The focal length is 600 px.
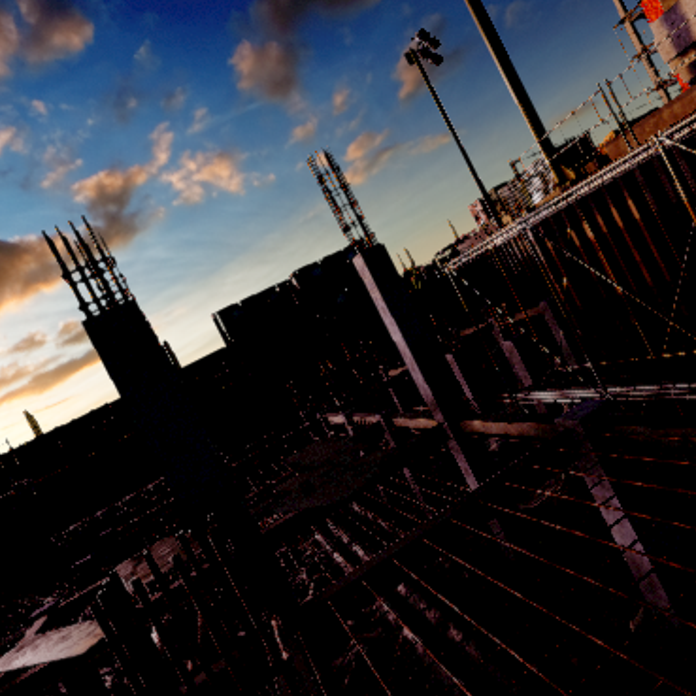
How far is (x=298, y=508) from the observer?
41.0 feet

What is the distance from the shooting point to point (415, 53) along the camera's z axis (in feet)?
102

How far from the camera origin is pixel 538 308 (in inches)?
1039

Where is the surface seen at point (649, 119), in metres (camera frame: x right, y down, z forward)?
(6.15, -4.63, 11.55)

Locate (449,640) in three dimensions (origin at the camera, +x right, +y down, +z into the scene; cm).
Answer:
(165, 458, 955)

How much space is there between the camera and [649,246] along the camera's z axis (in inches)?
452

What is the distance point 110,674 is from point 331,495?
15.4 meters

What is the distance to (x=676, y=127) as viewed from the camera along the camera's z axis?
778 cm

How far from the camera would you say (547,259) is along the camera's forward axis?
47.7ft

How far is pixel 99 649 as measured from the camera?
11.5 metres

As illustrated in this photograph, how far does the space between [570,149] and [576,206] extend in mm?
15527

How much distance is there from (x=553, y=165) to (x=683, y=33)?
3.71 m

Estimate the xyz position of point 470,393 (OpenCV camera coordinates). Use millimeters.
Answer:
(5054, 1811, 24058)

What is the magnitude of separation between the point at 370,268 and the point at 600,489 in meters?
6.67

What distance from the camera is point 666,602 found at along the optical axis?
328 inches

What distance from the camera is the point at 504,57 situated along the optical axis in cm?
1371
